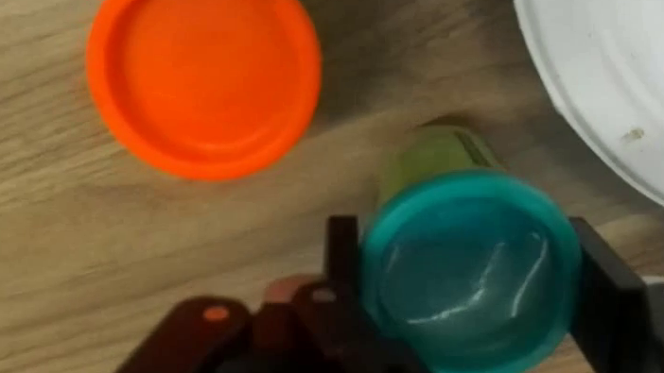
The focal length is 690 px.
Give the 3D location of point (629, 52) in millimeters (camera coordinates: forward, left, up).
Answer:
(190, -82, 37)

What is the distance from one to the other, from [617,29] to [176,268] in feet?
0.52

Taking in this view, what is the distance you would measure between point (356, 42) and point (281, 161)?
0.149 ft

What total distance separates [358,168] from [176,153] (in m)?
0.07

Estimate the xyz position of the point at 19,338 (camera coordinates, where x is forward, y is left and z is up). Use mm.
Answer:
(256, 114, -56)

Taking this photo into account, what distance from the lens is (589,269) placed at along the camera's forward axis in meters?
0.15

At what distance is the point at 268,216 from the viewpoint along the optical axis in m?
0.23

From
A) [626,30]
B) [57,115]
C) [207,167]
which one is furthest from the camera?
[57,115]

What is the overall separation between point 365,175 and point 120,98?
9.0 centimetres

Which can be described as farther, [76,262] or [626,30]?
[76,262]

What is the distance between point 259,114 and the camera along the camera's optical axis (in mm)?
157

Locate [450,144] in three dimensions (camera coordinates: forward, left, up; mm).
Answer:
(174, -30, 11)

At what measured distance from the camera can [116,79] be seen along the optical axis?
0.502 ft

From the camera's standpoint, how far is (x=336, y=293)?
0.13 m

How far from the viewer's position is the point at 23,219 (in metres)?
0.23

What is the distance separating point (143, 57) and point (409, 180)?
0.07m

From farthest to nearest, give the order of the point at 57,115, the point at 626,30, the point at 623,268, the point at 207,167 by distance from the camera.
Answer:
the point at 57,115 → the point at 626,30 → the point at 207,167 → the point at 623,268

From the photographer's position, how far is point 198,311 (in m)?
0.12

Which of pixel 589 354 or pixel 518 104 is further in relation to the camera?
pixel 518 104

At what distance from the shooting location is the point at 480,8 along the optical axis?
7.69 inches

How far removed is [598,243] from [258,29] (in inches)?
3.40

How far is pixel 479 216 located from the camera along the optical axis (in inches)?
5.89

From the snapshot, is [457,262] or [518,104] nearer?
[457,262]
